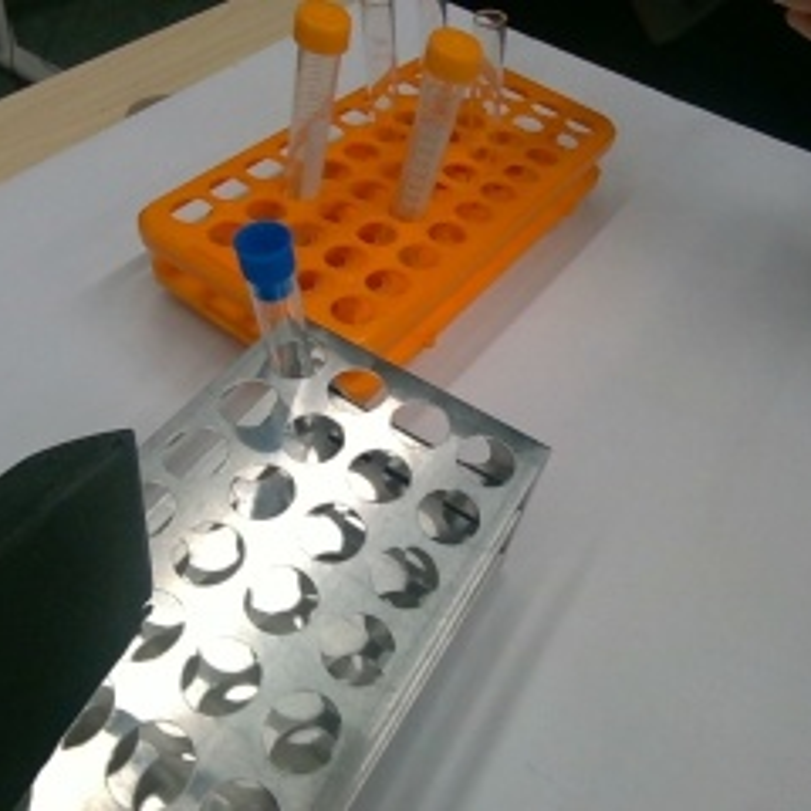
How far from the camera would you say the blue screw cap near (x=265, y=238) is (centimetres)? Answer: 20.0 centimetres
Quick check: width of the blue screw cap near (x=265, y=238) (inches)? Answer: 0.6 inches
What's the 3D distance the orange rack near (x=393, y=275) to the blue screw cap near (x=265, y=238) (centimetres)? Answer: 11.6 centimetres
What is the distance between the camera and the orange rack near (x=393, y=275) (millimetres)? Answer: 311 millimetres
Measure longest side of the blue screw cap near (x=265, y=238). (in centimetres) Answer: 2.1 centimetres
